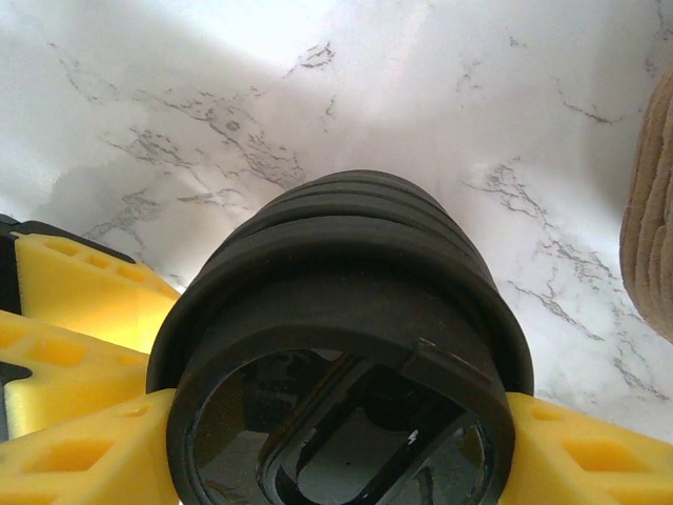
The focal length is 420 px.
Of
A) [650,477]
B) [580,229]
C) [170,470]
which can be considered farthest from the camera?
[580,229]

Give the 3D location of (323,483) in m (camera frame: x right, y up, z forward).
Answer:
(-0.003, -0.047, 0.085)

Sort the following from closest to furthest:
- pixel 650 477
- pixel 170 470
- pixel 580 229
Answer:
1. pixel 650 477
2. pixel 170 470
3. pixel 580 229

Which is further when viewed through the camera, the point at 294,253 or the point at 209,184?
the point at 209,184

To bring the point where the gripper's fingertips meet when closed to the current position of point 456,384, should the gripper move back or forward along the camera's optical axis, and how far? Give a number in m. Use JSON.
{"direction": "back", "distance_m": 0.024}

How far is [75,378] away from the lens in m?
0.09

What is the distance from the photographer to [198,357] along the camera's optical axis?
0.08 m

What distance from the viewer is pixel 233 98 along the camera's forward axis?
0.557ft

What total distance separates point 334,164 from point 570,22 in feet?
0.32

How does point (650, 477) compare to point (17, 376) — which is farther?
point (17, 376)

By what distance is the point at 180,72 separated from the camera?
0.559 ft

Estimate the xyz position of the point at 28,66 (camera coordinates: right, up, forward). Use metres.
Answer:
(-0.134, 0.082, 0.179)

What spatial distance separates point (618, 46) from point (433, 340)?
143 mm

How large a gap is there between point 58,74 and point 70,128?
23 millimetres

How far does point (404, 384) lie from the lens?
0.243ft

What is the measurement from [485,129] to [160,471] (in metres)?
0.15

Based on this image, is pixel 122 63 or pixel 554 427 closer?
pixel 554 427

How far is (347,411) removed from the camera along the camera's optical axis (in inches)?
3.05

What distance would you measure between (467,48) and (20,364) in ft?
0.55

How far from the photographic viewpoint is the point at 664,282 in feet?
0.34

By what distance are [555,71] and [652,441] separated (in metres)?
0.13

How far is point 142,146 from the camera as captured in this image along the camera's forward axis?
181 mm

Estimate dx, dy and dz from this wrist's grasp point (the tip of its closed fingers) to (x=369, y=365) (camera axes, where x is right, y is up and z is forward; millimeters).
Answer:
(5, 17, -21)

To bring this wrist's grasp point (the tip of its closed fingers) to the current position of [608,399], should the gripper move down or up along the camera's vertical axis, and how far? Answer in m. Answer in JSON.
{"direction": "down", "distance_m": 0.027}

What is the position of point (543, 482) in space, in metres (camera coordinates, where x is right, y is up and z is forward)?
(0.034, -0.038, 0.068)

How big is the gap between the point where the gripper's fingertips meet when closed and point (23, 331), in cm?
7.6

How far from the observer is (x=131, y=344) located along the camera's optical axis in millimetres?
147
